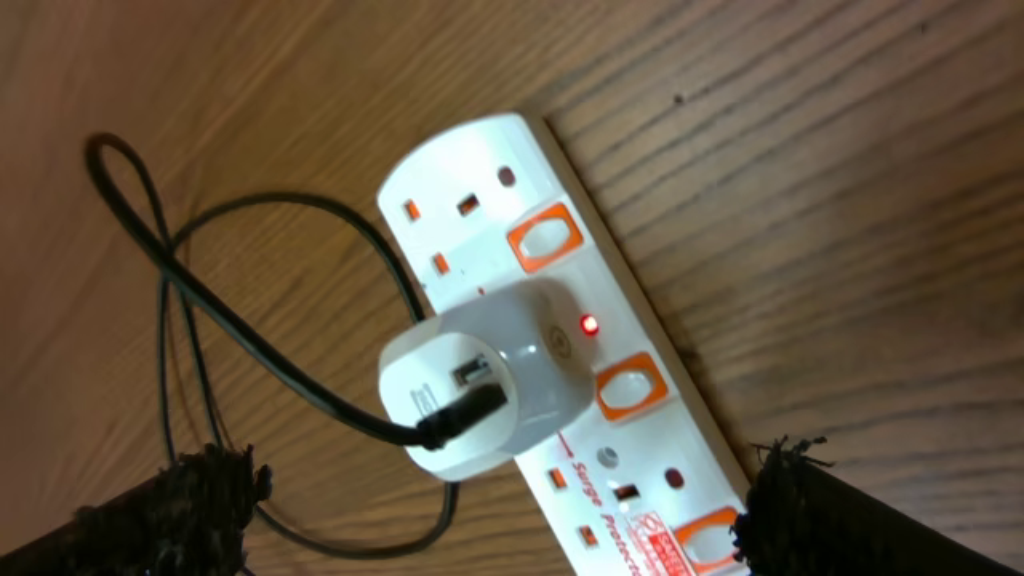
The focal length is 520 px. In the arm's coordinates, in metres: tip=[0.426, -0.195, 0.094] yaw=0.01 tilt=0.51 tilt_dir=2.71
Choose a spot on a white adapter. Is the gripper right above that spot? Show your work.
White adapter: pixel (500, 341)
Spot straight below the gripper: (622, 348)
Offset right in the picture ≈ -0.025 m
Offset up in the picture ≈ 0.009 m
Picture right, in the arm's axes = (cos(yaw), sin(yaw)) = (cos(0.01), sin(0.01)) = (1.000, 0.010)
Picture up, in the arm's axes = (-sin(yaw), cos(yaw)) = (-0.010, 1.000)
Move = offset right × picture right + offset up × picture up = -0.025 × (1.000, 0.010) + 0.009 × (-0.010, 1.000) = (-0.025, 0.009) m
New position = tip + move = (0.426, -0.195) + (-0.025, 0.009) = (0.401, -0.186) m
Distance to move = √((-0.025)² + 0.009²) = 0.027 m
Lined up (within 0.02 m)? 0.027 ≥ 0.02, so no
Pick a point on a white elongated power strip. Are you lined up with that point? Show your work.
White elongated power strip: pixel (634, 477)
Spot straight below the gripper: (622, 348)
Offset right in the picture ≈ 0.007 m
Offset up in the picture ≈ -0.041 m
Picture right, in the arm's axes = (cos(yaw), sin(yaw)) = (cos(0.01), sin(0.01)) = (1.000, 0.010)
Picture up, in the arm's axes = (-sin(yaw), cos(yaw)) = (-0.010, 1.000)
Move = offset right × picture right + offset up × picture up = 0.007 × (1.000, 0.010) + (-0.041) × (-0.010, 1.000) = (0.007, -0.041) m
New position = tip + move = (0.426, -0.195) + (0.007, -0.041) = (0.433, -0.236) m
Distance to move = √(0.007² + (-0.041)²) = 0.042 m
Lined up (within 0.02 m)? 0.042 ≥ 0.02, so no
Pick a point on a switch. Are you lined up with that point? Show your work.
Switch: pixel (546, 239)
Spot straight below the gripper: (622, 348)
Offset right in the picture ≈ -0.027 m
Offset up in the picture ≈ 0.033 m
Picture right, in the arm's axes = (cos(yaw), sin(yaw)) = (cos(0.01), sin(0.01)) = (1.000, 0.010)
Picture up, in the arm's axes = (-sin(yaw), cos(yaw)) = (-0.010, 1.000)
Move = offset right × picture right + offset up × picture up = -0.027 × (1.000, 0.010) + 0.033 × (-0.010, 1.000) = (-0.027, 0.033) m
New position = tip + move = (0.426, -0.195) + (-0.027, 0.033) = (0.399, -0.162) m
Distance to move = √((-0.027)² + 0.033²) = 0.043 m
Lined up (within 0.02 m)? 0.043 ≥ 0.02, so no
